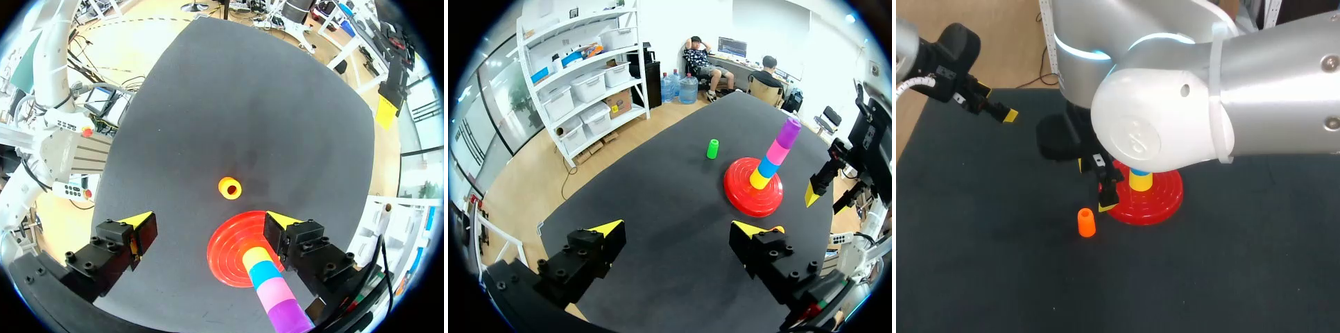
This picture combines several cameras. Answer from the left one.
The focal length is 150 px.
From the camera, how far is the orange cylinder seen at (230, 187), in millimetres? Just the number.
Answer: 218
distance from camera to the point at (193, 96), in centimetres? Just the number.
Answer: 25.9
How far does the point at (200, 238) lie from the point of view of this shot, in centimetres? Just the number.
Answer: 25.0
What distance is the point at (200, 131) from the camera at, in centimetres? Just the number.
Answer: 25.7
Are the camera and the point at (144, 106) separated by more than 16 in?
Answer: No.
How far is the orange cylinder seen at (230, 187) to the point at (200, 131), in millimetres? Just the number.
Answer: 111
